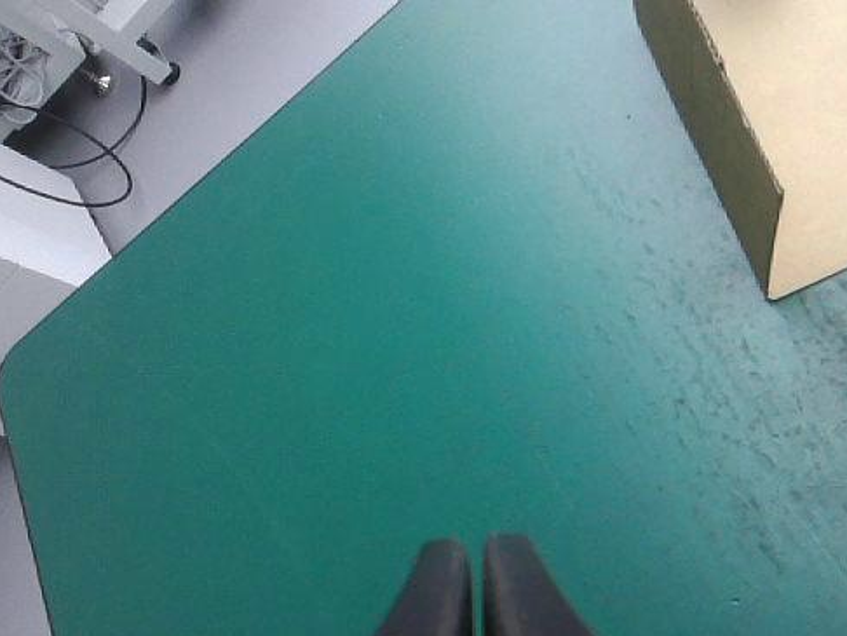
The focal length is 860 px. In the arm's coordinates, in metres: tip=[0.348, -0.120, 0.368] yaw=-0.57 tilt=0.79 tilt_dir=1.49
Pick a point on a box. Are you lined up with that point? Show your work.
Box: pixel (821, 121)
Spot straight below the gripper: (763, 632)
Gap right in the picture ≈ 0.057 m
Gap up in the picture ≈ 0.230 m
Picture right, in the arm's axes = (cos(yaw), sin(yaw)) = (cos(-0.57), sin(-0.57)) = (0.842, -0.540)
Picture up, in the arm's axes = (-sin(yaw), cos(yaw)) = (0.540, 0.842)
Move = gap right × picture right + gap up × picture up = 0.057 × (0.842, -0.540) + 0.230 × (0.540, 0.842) = (0.172, 0.163) m
Goal = tip + move = (0.348, -0.120) + (0.172, 0.163) = (0.520, 0.043) m
Distance to move = √(0.172² + 0.163²) = 0.237 m
Lined up (within 0.02 m)? 0.237 ≥ 0.02, so no
